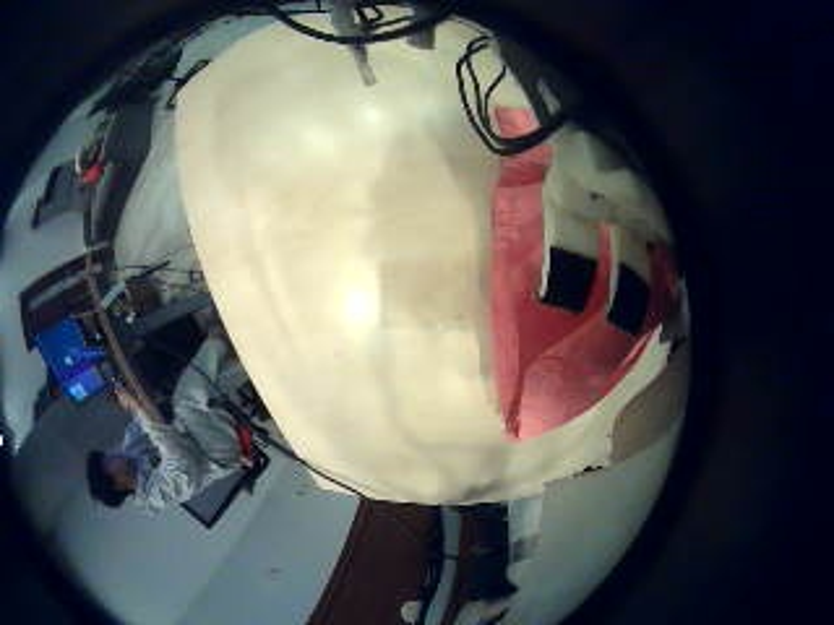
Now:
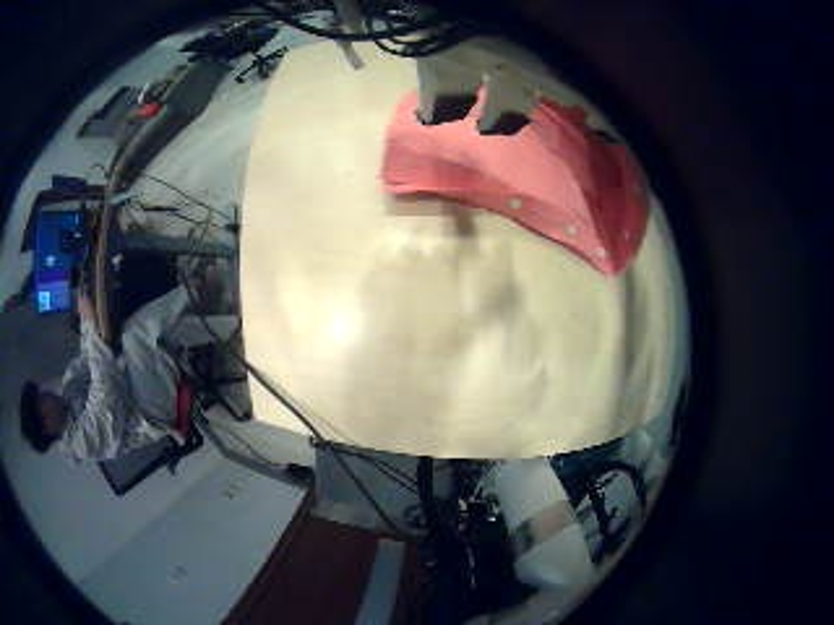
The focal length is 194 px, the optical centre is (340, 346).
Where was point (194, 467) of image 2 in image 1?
[265, 475]
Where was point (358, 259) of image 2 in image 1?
[372, 426]
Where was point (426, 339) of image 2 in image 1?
[436, 466]
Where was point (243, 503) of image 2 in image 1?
[315, 498]
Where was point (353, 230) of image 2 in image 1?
[361, 407]
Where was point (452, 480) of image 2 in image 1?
hidden
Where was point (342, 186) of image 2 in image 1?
[337, 366]
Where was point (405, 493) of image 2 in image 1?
hidden
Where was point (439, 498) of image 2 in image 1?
hidden
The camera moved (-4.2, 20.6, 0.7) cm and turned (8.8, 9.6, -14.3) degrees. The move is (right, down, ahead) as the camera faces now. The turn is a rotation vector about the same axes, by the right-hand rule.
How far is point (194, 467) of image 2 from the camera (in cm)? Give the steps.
Match in image 1: (265, 475)
Lens distortion: too large to triangulate
Depth by eye ≈ 133.2 cm
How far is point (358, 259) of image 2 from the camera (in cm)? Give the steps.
Match in image 1: (372, 426)
Lens distortion: small
Corrected for the turn = (372, 426) rotated by (-8.8, -9.6, 14.3) degrees = (315, 465)
Parallax in y = 465 − 259 = 206 px
Pixels from centre = 465 − 346 = 119 px
Depth = (focal length × move down − pixels from centre × move ahead) / parallax = (194 × 20.6 − 119 × 0.7) / 206 = (3996.4 − 83.3) / 206 = 3913.1 / 206 = 19.0 cm
